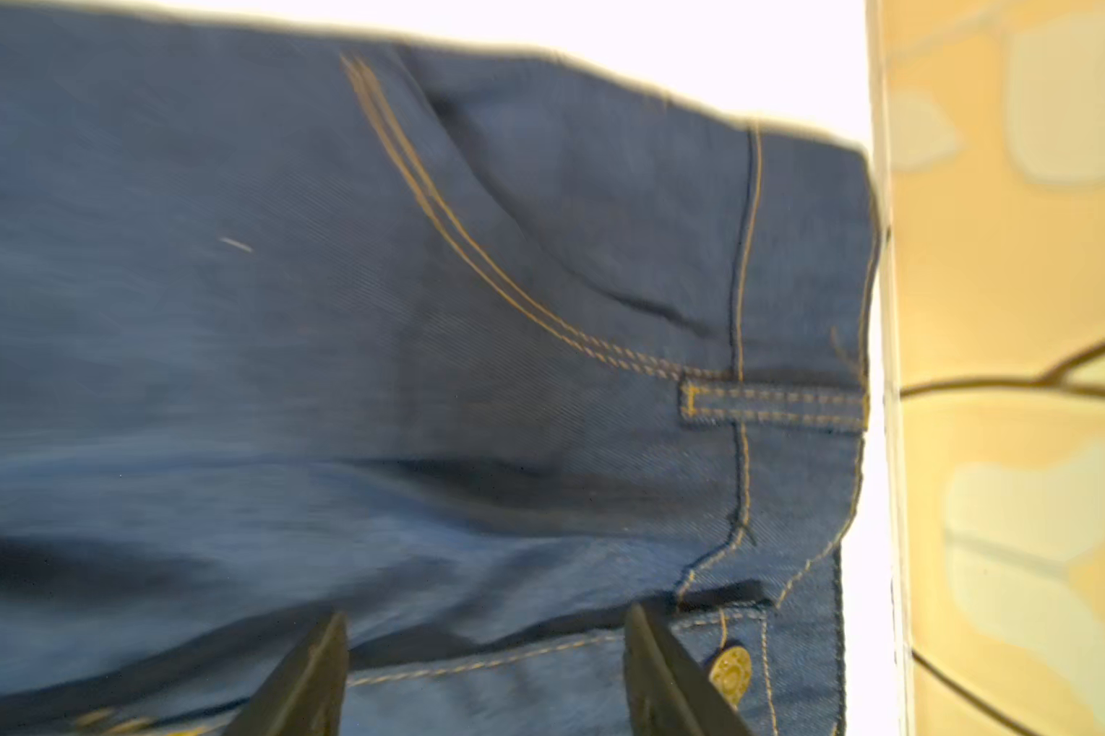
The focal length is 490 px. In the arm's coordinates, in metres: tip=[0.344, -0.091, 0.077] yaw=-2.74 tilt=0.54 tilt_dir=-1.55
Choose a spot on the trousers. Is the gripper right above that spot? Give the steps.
Trousers: at (259, 328)
Where the gripper would land: (437, 541)
Gap right in the image: about -0.052 m
Gap up in the image: about 0.061 m
Image right, in the arm's axes = (cos(yaw), sin(yaw)) = (cos(-2.74), sin(-2.74)) = (-0.920, -0.391)
Image up, in the arm's axes = (-sin(yaw), cos(yaw)) = (0.391, -0.920)
Move = gap right * image right + gap up * image up = -0.052 * (-0.920, -0.391) + 0.061 * (0.391, -0.920) = (0.072, -0.036) m
New position = tip + move = (0.344, -0.091) + (0.072, -0.036) = (0.416, -0.127) m
Length of the move = sqrt(0.072^2 + (-0.036)^2) = 0.080 m
Lined up (within 0.02 m)? 0.080 >= 0.02, so no
